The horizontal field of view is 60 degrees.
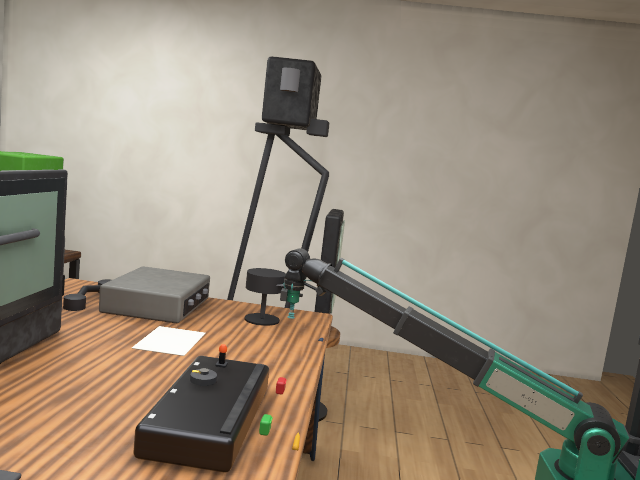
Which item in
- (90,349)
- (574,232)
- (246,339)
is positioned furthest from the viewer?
(574,232)

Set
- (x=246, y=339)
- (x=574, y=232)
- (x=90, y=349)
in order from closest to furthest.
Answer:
(x=90, y=349) → (x=246, y=339) → (x=574, y=232)

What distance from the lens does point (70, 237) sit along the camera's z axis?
16.685 feet

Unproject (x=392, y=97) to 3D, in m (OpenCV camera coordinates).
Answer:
(0.613, -1.206, 4.670)

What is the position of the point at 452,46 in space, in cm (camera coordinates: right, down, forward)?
(109.8, -160.3, 457.3)

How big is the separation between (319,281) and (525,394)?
67.4 cm

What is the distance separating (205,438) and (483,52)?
4.086 meters

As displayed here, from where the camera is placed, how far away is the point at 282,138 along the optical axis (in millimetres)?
3613

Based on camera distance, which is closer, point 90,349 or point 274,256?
point 90,349

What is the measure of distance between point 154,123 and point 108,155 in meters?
0.518

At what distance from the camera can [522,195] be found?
468.9cm

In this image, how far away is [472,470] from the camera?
312.9cm

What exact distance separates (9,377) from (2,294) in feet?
0.930

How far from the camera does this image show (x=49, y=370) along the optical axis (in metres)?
1.952

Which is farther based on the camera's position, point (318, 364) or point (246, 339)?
point (246, 339)

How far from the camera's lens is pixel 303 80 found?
11.075ft

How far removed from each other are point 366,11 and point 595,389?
369.8 cm

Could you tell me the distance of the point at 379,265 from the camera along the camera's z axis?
4.876 meters

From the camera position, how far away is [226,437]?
1451 millimetres

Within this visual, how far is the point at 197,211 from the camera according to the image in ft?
16.239

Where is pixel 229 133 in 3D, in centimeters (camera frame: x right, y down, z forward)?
(-79.2, -93.2, 483.0)

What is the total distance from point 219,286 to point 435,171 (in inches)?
85.69

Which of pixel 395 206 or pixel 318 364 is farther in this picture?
pixel 395 206
